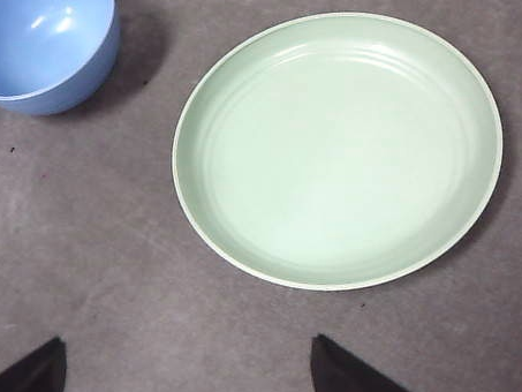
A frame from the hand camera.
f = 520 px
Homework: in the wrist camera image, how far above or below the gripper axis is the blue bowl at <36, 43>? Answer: You need 5.9 centimetres up.
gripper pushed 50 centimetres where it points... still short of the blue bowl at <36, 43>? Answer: no
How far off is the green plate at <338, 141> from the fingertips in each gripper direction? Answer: 10.1 centimetres right, 0.0 centimetres up and 24.4 centimetres forward, relative to the hand.
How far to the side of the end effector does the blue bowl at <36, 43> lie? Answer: Estimate: 13.2 centimetres left.
